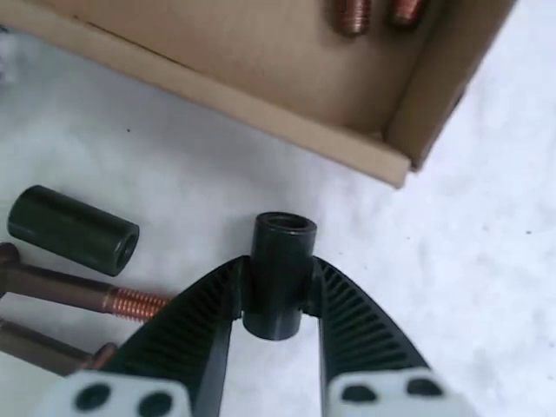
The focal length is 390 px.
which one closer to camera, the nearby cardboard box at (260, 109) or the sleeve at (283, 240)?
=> nearby cardboard box
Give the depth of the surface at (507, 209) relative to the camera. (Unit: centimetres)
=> 12.4
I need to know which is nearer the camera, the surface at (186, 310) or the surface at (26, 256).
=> surface at (186, 310)
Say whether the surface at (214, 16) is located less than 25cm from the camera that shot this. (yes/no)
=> Yes
